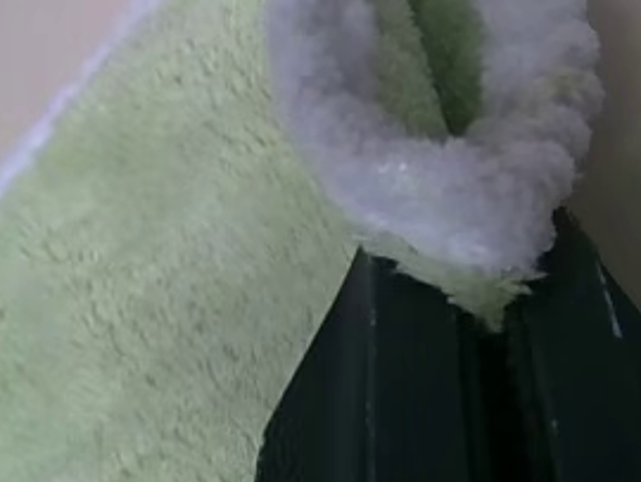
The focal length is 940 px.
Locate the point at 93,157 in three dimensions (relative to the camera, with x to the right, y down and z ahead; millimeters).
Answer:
(-33, -12, 140)

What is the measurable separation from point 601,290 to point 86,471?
0.286ft

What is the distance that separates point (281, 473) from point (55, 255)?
0.091 m

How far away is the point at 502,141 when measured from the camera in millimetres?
74

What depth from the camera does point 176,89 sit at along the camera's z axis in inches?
5.01

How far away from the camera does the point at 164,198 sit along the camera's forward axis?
13.0 centimetres

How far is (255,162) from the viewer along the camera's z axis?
11.8cm

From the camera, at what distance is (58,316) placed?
144mm

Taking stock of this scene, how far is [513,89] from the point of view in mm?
83

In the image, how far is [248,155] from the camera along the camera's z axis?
119mm

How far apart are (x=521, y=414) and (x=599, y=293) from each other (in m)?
0.011

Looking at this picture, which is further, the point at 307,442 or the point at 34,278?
the point at 34,278

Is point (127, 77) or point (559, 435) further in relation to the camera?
point (127, 77)

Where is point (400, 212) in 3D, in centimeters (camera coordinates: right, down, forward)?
(0.6, -0.2, 7.0)

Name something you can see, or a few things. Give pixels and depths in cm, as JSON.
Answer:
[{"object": "towel", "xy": [74, 369], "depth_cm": 13.9}]

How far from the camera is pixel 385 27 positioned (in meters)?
0.088

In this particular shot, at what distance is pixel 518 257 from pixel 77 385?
3.46 inches
